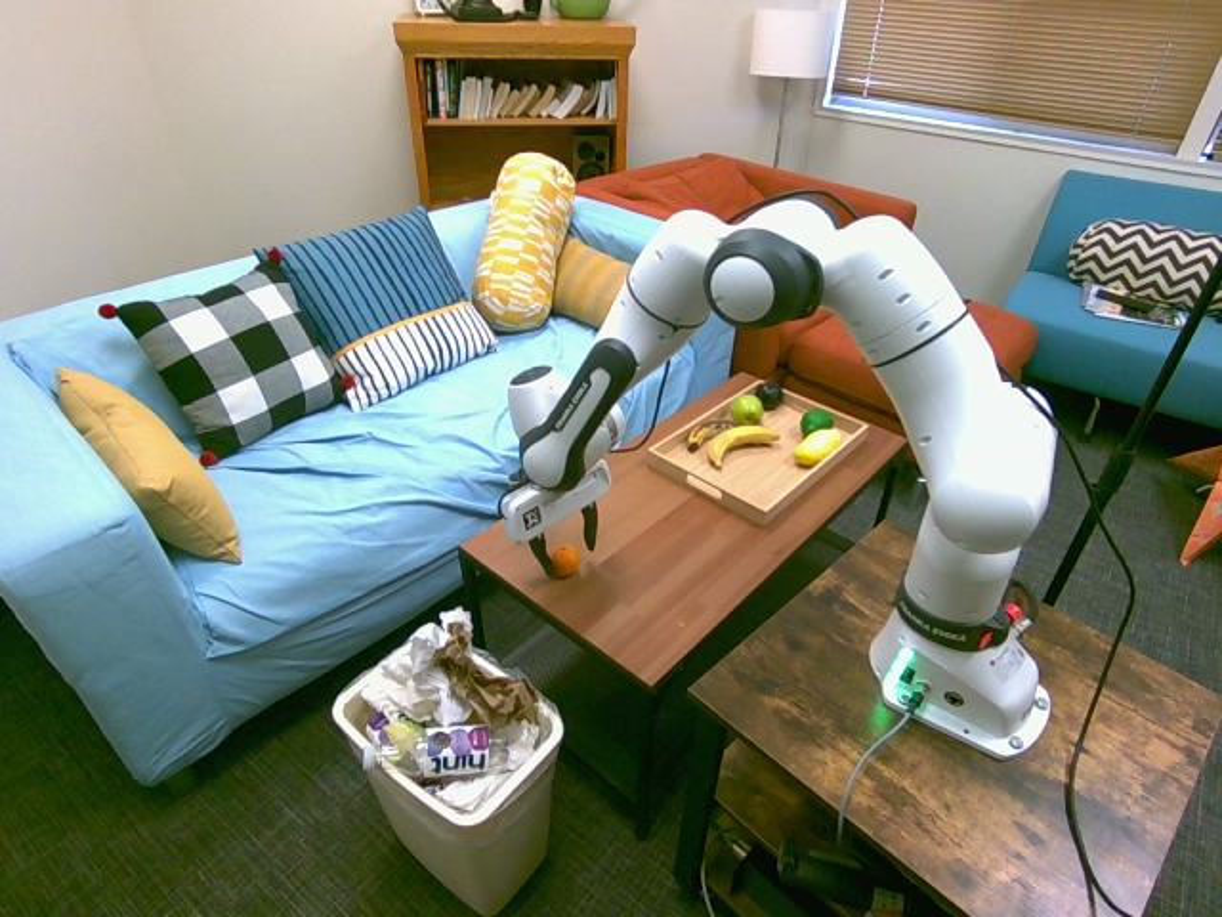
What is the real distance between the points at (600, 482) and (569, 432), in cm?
27.6
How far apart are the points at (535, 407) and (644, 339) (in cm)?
24.6
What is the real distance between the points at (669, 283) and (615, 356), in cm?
10.9
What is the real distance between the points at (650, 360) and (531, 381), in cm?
23.1
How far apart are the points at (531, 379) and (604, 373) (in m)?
0.194
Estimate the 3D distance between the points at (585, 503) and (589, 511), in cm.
2.6
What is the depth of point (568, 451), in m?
1.007
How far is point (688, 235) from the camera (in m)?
0.859
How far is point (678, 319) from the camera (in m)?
0.917
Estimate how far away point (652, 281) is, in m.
0.898
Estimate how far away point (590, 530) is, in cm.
128.6
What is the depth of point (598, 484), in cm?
125.8
